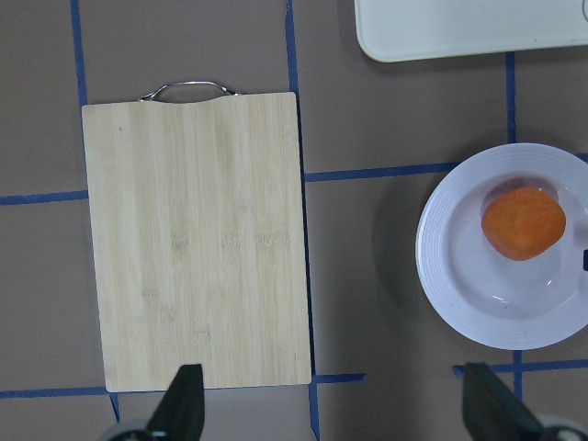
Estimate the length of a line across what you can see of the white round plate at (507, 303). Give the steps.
Physical size: about 21.7 cm
Opposite edges: (501, 146), (501, 347)
Size in pixels = 347 - 146 = 201 px
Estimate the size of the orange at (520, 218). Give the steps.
Physical size: about 6.7 cm
Opposite edges: (503, 195), (544, 250)
Size in pixels = sqrt((544 - 503)^2 + (250 - 195)^2) = 69 px
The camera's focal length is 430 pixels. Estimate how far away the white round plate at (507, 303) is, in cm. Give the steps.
Distance = focal length * physical size / size in pixels = 430 * 21.7 / 201 = 46.4 cm
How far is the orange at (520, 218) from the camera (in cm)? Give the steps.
Distance = focal length * physical size / size in pixels = 430 * 6.7 / 69 = 41.8 cm
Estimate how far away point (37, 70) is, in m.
0.482
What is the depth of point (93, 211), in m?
0.485
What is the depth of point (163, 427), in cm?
11.2
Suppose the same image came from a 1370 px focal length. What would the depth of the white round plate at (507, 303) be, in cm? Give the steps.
Distance = focal length * physical size / size in pixels = 1370 * 21.7 / 201 = 147.9 cm
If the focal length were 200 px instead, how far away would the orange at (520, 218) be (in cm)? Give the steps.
Distance = focal length * physical size / size in pixels = 200 * 6.7 / 69 = 19.4 cm
